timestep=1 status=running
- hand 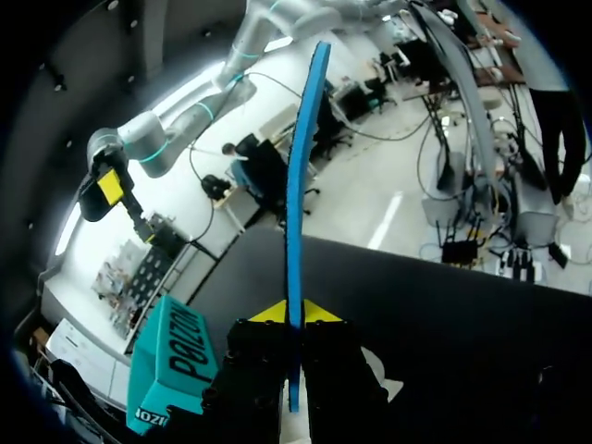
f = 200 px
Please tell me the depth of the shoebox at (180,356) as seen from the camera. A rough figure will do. I'd estimate 0.3 m.
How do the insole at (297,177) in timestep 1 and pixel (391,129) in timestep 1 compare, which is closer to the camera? The insole at (297,177) in timestep 1, I think.
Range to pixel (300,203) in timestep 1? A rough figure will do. Estimated at 0.1 m.
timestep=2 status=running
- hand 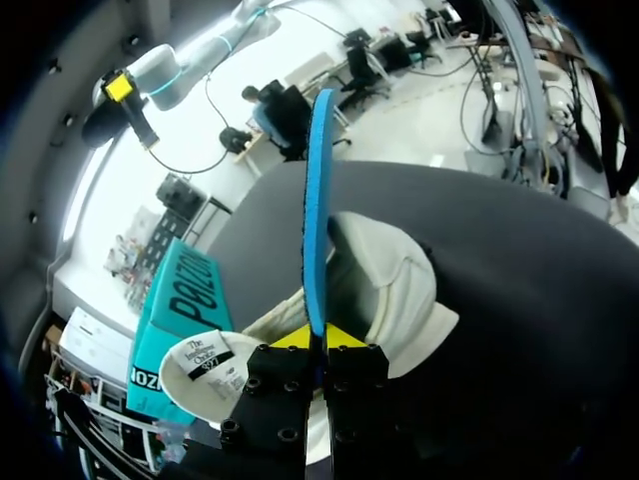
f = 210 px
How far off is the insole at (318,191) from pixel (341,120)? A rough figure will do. Just about 3.0 m.
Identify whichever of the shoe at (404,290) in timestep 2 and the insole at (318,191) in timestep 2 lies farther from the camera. The farther one is the shoe.
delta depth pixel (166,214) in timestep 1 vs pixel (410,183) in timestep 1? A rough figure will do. It's 1.0 m farther away.
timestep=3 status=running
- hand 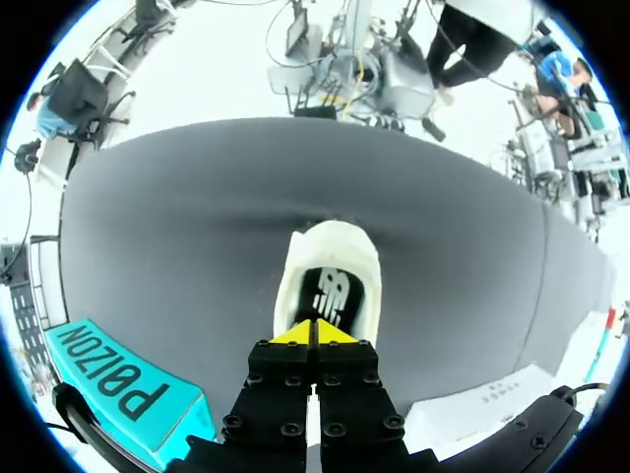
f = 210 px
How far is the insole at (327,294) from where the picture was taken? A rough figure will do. 0.2 m, roughly.
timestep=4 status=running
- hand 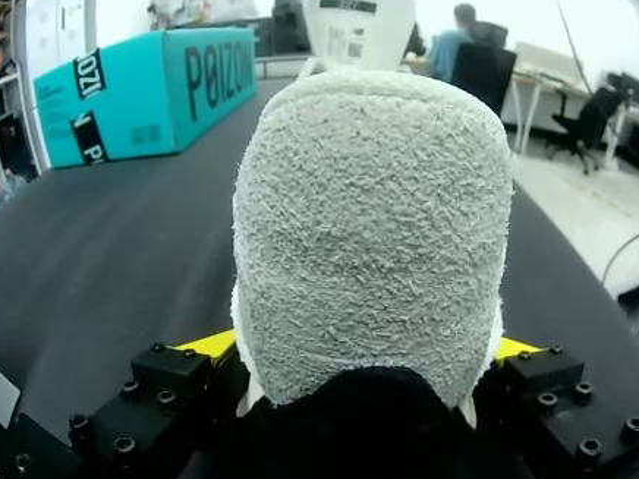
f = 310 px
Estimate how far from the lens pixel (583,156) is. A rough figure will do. 2.3 m or so.
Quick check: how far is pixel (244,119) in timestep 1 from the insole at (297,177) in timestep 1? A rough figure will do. Around 3.5 m.
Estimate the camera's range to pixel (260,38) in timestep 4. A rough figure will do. Depth: 2.3 m.
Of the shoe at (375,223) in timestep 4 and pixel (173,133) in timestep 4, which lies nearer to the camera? The nearer one is the shoe at (375,223) in timestep 4.
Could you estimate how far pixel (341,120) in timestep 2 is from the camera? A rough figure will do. About 2.6 m from the camera.
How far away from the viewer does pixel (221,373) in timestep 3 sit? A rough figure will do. 0.2 m from the camera.
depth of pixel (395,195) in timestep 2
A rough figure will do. I'd say 0.3 m.
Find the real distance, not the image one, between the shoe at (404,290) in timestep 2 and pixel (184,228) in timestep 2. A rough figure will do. Roughly 2.7 m.
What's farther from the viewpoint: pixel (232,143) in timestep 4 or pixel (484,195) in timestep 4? That's pixel (232,143) in timestep 4.
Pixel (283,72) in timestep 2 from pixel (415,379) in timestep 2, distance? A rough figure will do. roughly 3.7 m
